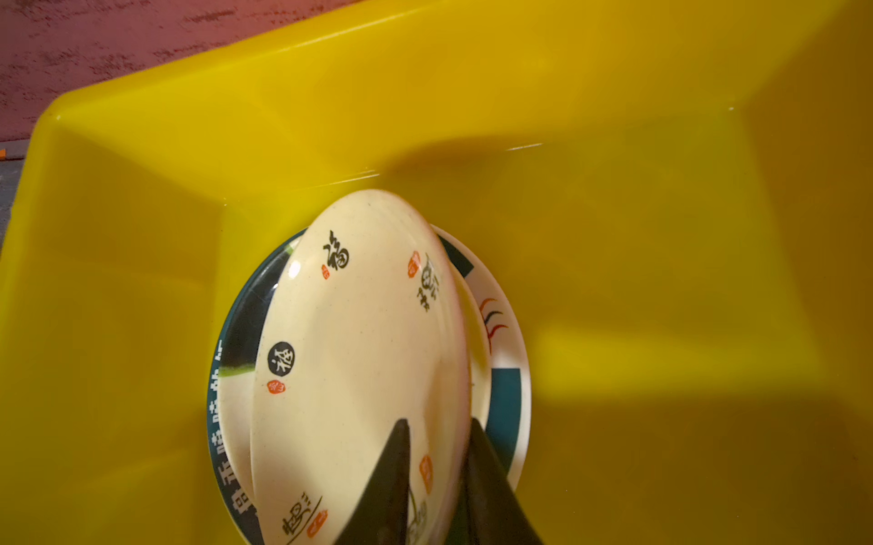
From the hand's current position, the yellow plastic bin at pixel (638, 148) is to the right.
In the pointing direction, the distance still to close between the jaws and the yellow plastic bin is 12.5 cm.
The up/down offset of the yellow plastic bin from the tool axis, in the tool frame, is 6.6 cm up.
